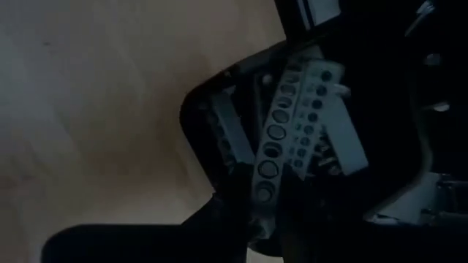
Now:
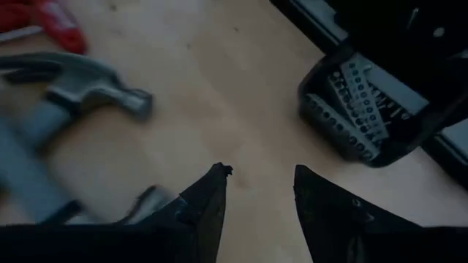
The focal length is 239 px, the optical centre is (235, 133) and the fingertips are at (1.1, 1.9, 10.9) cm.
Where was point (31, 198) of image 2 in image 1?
out of view
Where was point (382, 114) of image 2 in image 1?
[312, 163]
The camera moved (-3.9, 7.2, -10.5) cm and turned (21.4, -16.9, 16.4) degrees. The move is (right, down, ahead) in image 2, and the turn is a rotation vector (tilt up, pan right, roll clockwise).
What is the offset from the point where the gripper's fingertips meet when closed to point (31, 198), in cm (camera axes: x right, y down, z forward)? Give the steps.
In image 1: out of view, so can't triangulate
Estimated depth ≈ 13.4 cm
Right of the camera ≈ -11.6 cm
Down from the camera ≈ 3.7 cm
Offset = (right, down, depth) - fingertips = (-11.6, 3.7, 13.4) - (1.1, 1.9, 10.9) = (-12.7, 1.8, 2.5) cm
Between the fingers? no
